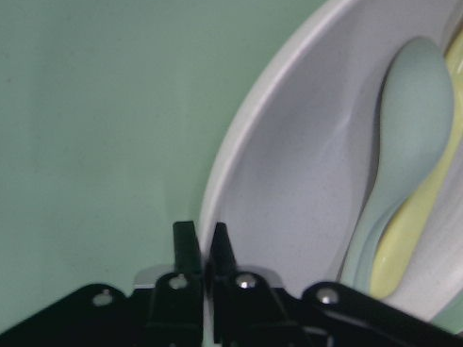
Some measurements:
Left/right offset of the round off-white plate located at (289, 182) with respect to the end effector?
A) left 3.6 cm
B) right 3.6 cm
B
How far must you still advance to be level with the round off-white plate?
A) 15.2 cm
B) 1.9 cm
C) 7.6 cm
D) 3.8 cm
B
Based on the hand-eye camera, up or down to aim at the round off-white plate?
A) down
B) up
B
